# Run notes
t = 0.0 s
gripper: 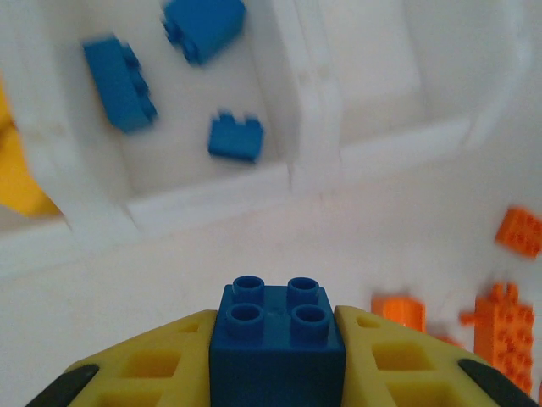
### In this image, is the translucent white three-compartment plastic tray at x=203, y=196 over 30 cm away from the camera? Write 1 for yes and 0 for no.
0

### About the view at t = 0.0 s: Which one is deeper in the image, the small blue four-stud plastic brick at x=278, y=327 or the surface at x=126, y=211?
the surface at x=126, y=211

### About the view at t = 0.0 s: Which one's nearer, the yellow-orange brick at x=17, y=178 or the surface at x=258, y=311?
the surface at x=258, y=311

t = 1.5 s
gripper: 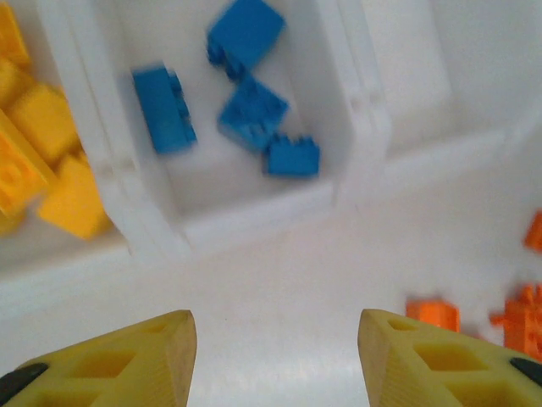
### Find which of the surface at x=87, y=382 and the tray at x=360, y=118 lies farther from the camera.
the tray at x=360, y=118

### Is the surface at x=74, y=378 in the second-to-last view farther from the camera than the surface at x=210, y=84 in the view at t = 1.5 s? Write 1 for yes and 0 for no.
0

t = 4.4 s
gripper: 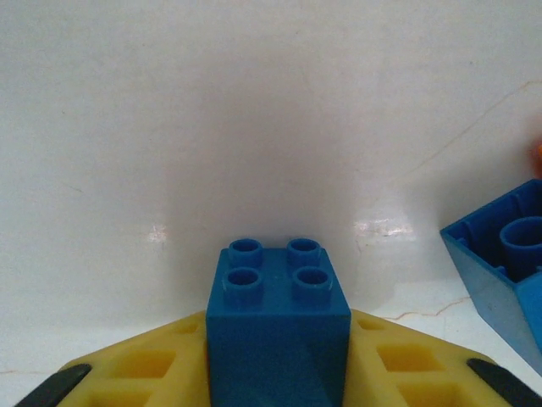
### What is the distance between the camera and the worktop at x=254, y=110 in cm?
approximately 8.7 cm

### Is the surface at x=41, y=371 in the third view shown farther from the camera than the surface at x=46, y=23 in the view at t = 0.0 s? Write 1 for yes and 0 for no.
0

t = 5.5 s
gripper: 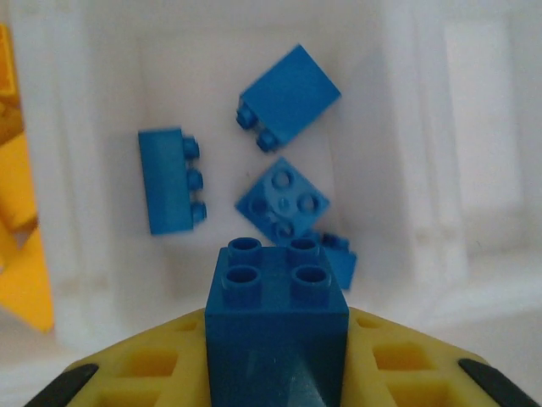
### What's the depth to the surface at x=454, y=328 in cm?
approximately 20.5 cm

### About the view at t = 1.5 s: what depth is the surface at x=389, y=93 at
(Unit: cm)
approximately 24.3 cm

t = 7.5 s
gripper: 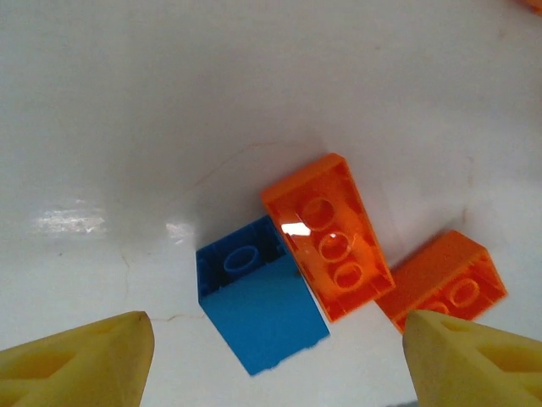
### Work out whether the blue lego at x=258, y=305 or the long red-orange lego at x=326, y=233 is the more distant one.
the long red-orange lego

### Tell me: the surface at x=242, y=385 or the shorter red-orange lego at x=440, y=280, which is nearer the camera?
the shorter red-orange lego at x=440, y=280

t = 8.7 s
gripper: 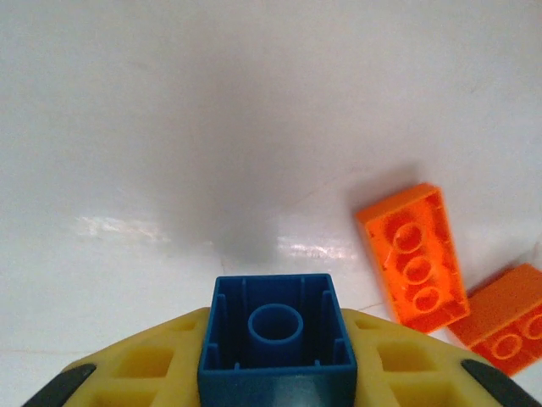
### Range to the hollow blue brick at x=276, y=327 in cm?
approximately 8.8 cm

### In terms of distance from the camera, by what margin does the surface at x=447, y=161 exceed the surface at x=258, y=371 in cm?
approximately 7.1 cm

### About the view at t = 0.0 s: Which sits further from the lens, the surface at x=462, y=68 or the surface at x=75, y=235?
the surface at x=462, y=68

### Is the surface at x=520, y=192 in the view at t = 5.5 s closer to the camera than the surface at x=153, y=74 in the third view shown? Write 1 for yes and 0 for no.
0

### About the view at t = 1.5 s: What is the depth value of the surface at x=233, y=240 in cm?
approximately 20.0 cm

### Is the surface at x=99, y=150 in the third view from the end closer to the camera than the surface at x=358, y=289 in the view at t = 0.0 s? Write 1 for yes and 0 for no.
1

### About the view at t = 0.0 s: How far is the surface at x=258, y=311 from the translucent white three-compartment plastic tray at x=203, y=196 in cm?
approximately 11.3 cm

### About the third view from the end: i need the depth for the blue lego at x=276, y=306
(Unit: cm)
approximately 7.3 cm

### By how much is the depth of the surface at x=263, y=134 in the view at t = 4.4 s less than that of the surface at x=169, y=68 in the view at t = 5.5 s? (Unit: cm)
8.8 cm

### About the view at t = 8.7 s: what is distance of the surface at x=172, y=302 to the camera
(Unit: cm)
approximately 13.3 cm

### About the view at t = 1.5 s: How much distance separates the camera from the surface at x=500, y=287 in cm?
approximately 26.5 cm

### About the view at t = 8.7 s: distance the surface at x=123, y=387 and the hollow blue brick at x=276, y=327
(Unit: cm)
approximately 4.1 cm

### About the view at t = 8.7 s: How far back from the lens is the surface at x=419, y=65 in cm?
approximately 12.0 cm

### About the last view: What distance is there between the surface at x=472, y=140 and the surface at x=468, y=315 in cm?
approximately 7.4 cm

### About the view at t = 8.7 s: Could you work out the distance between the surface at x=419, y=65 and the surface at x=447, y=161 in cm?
approximately 4.0 cm

